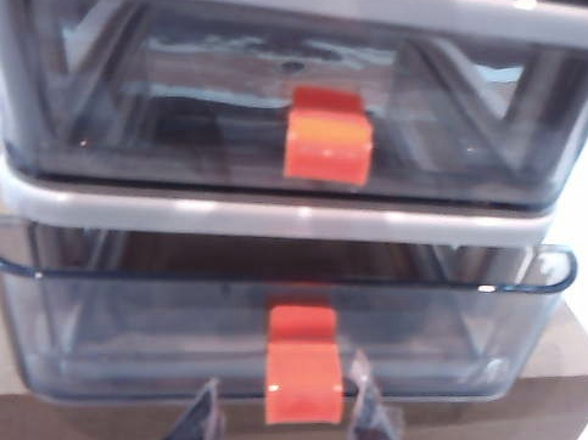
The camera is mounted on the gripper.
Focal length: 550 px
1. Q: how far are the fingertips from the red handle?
26 millimetres.
